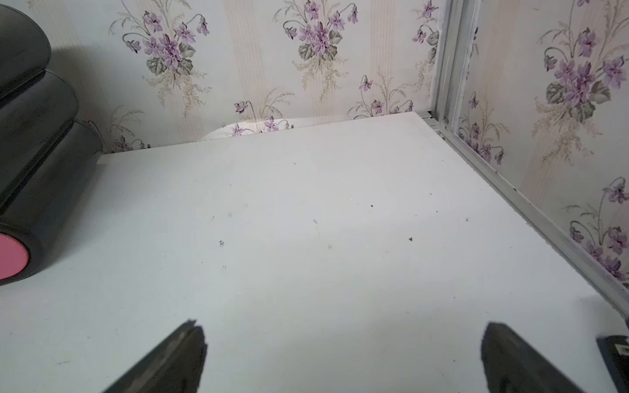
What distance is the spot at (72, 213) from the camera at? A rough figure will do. 35cm
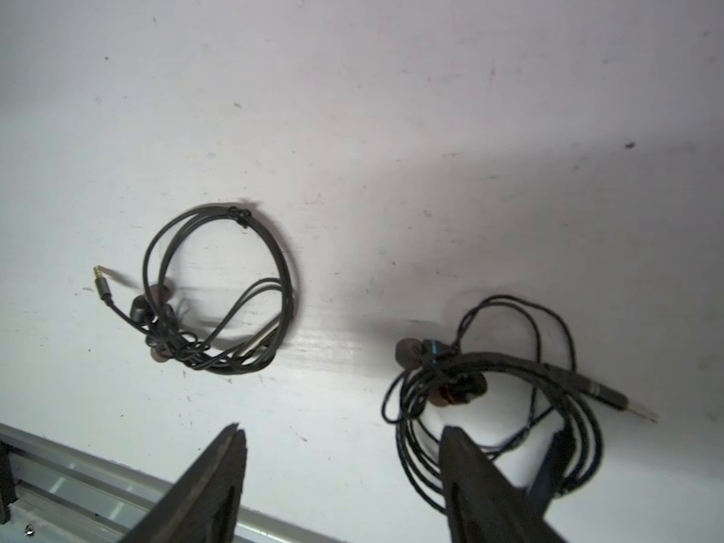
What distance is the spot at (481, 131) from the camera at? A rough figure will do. 11cm
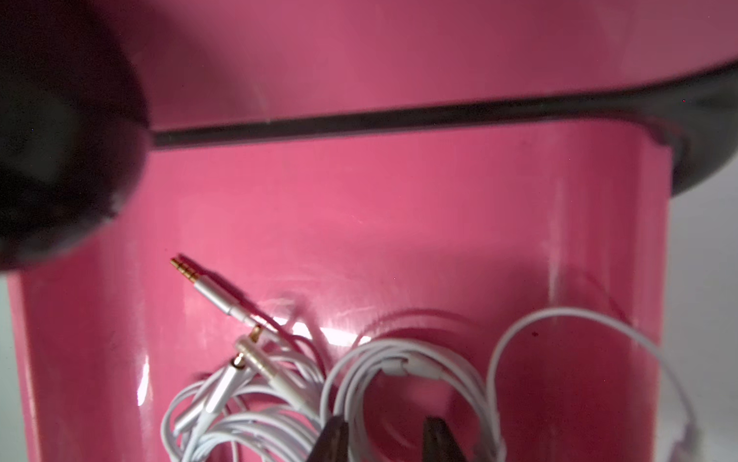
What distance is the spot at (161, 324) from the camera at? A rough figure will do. 12cm
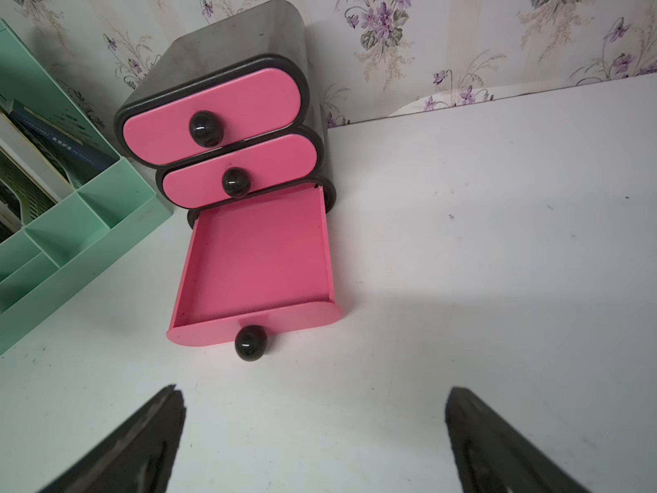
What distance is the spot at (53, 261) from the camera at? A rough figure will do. 37cm
